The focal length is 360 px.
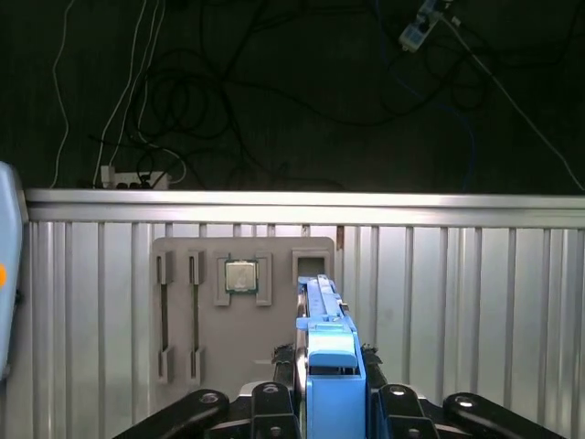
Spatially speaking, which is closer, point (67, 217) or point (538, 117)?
point (67, 217)

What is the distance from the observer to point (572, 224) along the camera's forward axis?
416 mm

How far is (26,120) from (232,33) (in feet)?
2.623

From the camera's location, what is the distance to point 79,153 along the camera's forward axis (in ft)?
4.163

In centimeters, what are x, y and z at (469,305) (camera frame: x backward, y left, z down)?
(-41.9, -20.6, 9.5)

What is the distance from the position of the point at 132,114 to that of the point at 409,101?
0.964m

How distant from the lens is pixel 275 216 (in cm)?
41.9

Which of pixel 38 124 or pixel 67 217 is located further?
pixel 38 124

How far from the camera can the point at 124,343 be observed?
0.424 m

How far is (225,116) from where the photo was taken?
1.248m

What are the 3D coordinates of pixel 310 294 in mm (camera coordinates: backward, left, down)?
(-202, -10, 40)

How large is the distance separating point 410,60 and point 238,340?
116.4 cm

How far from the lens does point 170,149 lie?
4.124 ft

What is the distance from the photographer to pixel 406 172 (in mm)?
1245

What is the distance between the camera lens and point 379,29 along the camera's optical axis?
1.223 metres

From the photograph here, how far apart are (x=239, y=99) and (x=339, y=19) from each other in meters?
0.437

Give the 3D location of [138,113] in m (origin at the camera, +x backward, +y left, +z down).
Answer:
(-1.260, 0.540, -0.386)

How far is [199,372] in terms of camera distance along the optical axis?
0.394 metres

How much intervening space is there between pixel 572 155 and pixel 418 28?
69.4 cm

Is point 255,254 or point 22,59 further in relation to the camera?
point 22,59

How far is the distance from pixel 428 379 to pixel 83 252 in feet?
1.414
